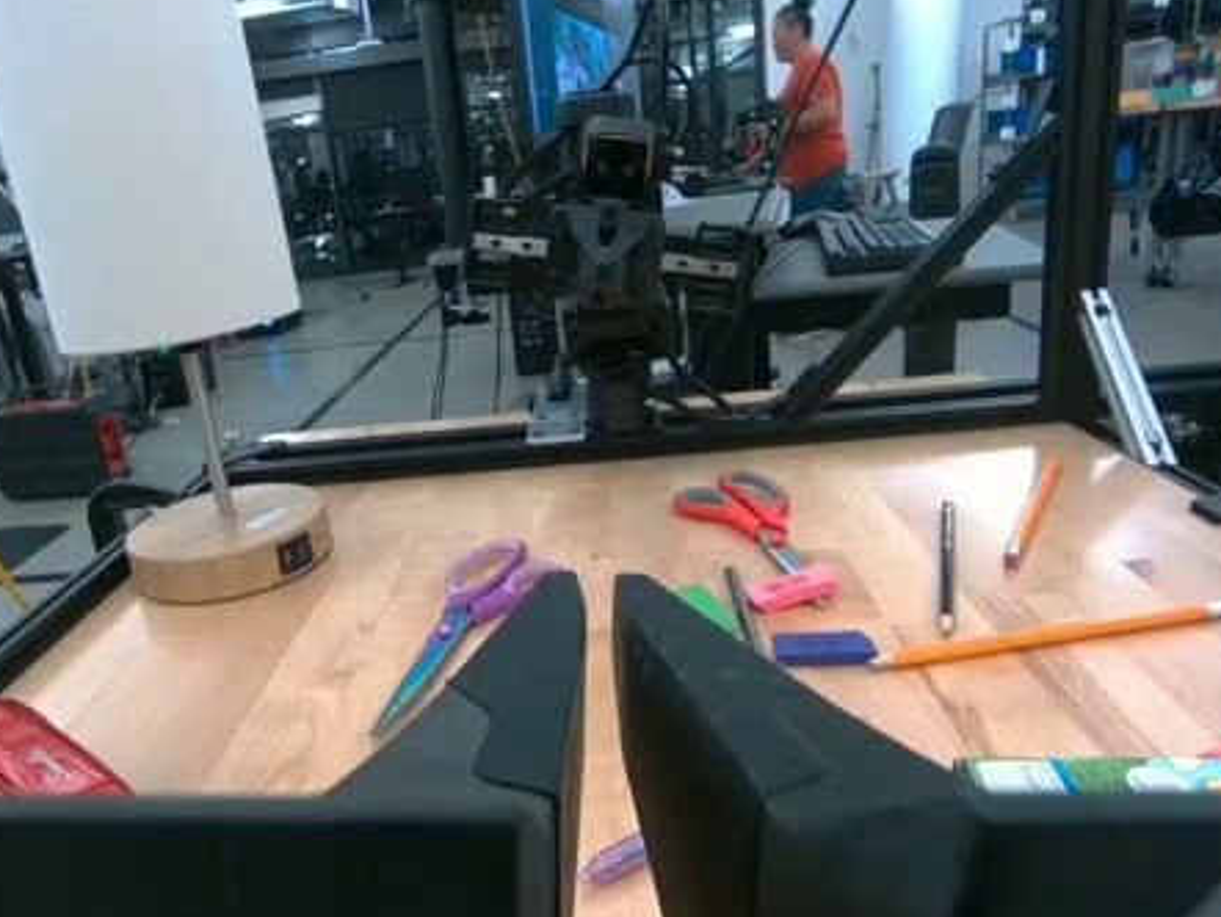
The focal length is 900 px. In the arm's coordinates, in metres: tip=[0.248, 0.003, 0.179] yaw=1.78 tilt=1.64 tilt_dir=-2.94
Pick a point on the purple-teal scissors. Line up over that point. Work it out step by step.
Purple-teal scissors: at (490, 581)
Spot straight below the gripper: below the image
Offset right in the image ≈ -0.047 m
Offset up in the image ≈ 0.403 m
Image right, in the arm's axes = (cos(yaw), sin(yaw)) = (cos(1.78), sin(1.78)) = (-0.208, 0.978)
Image up, in the arm's axes = (-sin(yaw), cos(yaw)) = (-0.978, -0.208)
Move = offset right * image right + offset up * image up = -0.047 * (-0.208, 0.978) + 0.403 * (-0.978, -0.208) = (-0.384, -0.130) m
Target = tip + move = (0.248, 0.003) + (-0.384, -0.130) = (-0.136, -0.127) m
Length of the move = sqrt((-0.384)^2 + (-0.130)^2) = 0.405 m
Lined up to begin with (within 0.02 m)? 0.405 >= 0.02, so no
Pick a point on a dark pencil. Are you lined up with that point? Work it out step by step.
Dark pencil: at (943, 620)
Spot straight below the gripper: below the image
Offset right in the image ≈ 0.185 m
Offset up in the image ≈ 0.312 m
Image right, in the arm's axes = (cos(yaw), sin(yaw)) = (cos(1.78), sin(1.78)) = (-0.208, 0.978)
Image up, in the arm's axes = (-sin(yaw), cos(yaw)) = (-0.978, -0.208)
Move = offset right * image right + offset up * image up = 0.185 * (-0.208, 0.978) + 0.312 * (-0.978, -0.208) = (-0.344, 0.116) m
Target = tip + move = (0.248, 0.003) + (-0.344, 0.116) = (-0.096, 0.119) m
Length of the move = sqrt((-0.344)^2 + 0.116^2) = 0.363 m
Lined up (within 0.02 m)? 0.363 >= 0.02, so no
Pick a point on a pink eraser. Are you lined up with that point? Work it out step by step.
Pink eraser: at (791, 589)
Spot straight below the gripper: below the image
Offset right in the image ≈ 0.120 m
Offset up in the image ≈ 0.353 m
Image right, in the arm's axes = (cos(yaw), sin(yaw)) = (cos(1.78), sin(1.78)) = (-0.208, 0.978)
Image up, in the arm's axes = (-sin(yaw), cos(yaw)) = (-0.978, -0.208)
Move = offset right * image right + offset up * image up = 0.120 * (-0.208, 0.978) + 0.353 * (-0.978, -0.208) = (-0.370, 0.044) m
Target = tip + move = (0.248, 0.003) + (-0.370, 0.044) = (-0.122, 0.047) m
Length of the move = sqrt((-0.370)^2 + 0.044^2) = 0.373 m
Lined up (within 0.02 m)? 0.373 >= 0.02, so no
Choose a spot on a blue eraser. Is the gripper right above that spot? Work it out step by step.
Blue eraser: at (802, 647)
Spot straight below the gripper: below the image
Offset right in the image ≈ 0.109 m
Offset up in the image ≈ 0.297 m
Image right, in the arm's axes = (cos(yaw), sin(yaw)) = (cos(1.78), sin(1.78)) = (-0.208, 0.978)
Image up, in the arm's axes = (-sin(yaw), cos(yaw)) = (-0.978, -0.208)
Move = offset right * image right + offset up * image up = 0.109 * (-0.208, 0.978) + 0.297 * (-0.978, -0.208) = (-0.313, 0.045) m
Target = tip + move = (0.248, 0.003) + (-0.313, 0.045) = (-0.065, 0.048) m
Length of the move = sqrt((-0.313)^2 + 0.045^2) = 0.316 m
Lined up (within 0.02 m)? 0.316 >= 0.02, so no
